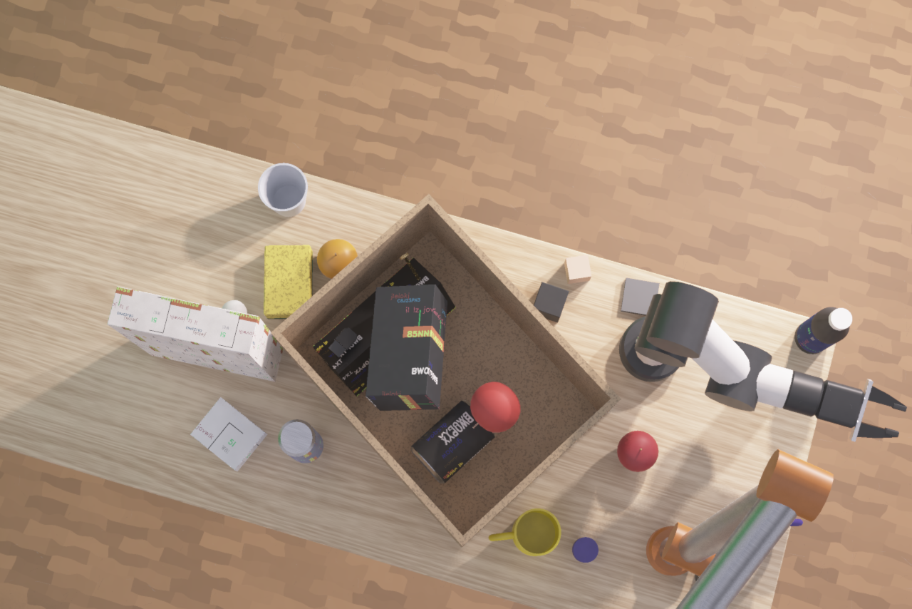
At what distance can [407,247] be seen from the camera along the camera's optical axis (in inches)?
83.55

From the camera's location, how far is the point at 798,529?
293.6cm

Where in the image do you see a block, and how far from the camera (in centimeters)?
(551,301), 208.4 centimeters

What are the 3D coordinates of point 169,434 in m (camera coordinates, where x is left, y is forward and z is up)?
(0.432, 2.088, -0.196)

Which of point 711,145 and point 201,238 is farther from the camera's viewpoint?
point 711,145

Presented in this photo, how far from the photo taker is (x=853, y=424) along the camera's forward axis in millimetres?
1940

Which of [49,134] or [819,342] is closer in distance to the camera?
[819,342]

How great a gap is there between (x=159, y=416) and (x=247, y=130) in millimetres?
1147

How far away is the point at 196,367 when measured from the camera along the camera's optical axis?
2107 mm

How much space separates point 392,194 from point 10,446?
1210 millimetres

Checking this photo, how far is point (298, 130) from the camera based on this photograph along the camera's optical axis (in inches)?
121.85

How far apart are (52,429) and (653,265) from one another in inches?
56.64

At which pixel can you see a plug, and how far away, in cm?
(343, 341), 201.0 cm

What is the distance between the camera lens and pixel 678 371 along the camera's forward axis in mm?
2109

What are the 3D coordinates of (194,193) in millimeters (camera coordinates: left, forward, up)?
(409, 2158, 173)

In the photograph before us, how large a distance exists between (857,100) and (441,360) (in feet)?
5.14

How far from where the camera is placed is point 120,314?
72.40 inches

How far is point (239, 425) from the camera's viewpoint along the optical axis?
2063mm

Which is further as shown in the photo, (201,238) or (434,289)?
(201,238)
